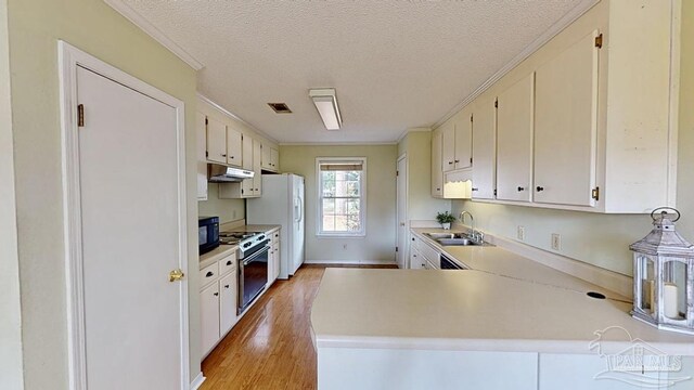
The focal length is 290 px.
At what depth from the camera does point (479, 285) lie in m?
1.67

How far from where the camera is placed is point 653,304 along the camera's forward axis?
119 centimetres

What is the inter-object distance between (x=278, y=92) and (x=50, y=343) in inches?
88.4

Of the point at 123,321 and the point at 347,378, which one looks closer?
the point at 347,378

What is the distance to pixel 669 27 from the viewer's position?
4.12ft

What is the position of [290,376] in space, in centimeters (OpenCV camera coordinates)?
(-45, 145, 229)

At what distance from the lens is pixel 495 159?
7.57 feet

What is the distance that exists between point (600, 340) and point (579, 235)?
950mm

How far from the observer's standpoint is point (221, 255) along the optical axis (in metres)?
2.66

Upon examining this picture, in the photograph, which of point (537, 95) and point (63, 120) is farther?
point (537, 95)

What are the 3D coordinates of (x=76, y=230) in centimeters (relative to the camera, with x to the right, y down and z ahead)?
(-112, 15, 119)

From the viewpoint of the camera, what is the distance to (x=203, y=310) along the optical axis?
7.69 feet

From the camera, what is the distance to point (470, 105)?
2848 mm

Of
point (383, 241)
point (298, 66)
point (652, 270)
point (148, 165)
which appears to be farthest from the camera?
point (383, 241)

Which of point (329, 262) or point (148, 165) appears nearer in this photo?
point (148, 165)

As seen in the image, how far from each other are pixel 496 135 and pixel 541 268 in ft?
3.41

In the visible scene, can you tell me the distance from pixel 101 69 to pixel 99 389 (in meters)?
1.47

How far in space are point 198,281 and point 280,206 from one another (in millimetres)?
2524

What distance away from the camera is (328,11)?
58.2 inches

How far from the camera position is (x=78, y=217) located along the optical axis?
3.94 feet

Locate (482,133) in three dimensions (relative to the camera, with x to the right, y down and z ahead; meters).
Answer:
(1.20, -0.54, 2.55)

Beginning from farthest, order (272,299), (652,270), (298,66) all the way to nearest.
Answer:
(272,299)
(298,66)
(652,270)

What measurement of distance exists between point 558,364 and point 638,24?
1485 millimetres
